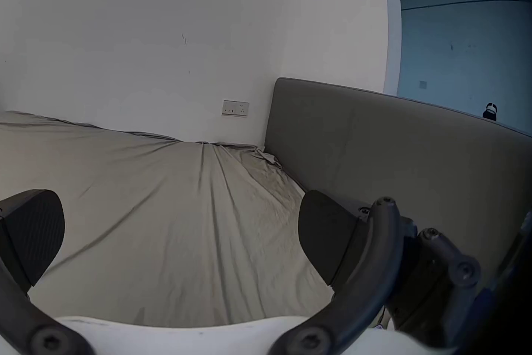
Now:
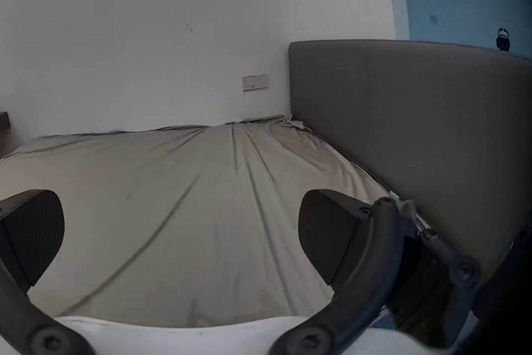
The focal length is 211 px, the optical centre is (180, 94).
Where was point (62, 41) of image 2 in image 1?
[58, 22]
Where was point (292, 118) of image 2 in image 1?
[264, 150]
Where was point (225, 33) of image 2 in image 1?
[217, 54]
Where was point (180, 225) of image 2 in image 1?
[132, 230]
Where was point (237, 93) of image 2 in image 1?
[215, 114]
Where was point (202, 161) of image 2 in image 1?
[167, 173]
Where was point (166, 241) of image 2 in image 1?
[115, 242]
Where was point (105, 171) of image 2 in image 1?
[68, 160]
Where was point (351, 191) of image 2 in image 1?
hidden
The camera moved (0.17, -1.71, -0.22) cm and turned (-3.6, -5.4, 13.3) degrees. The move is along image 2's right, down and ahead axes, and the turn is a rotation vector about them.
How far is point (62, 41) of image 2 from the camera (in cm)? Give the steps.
Match in image 1: (58, 22)
Lens distortion: too large to triangulate
Depth ≈ 130.7 cm
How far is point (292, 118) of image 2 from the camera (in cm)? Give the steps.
Match in image 1: (264, 150)
Lens distortion: too large to triangulate
Depth ≈ 128.4 cm
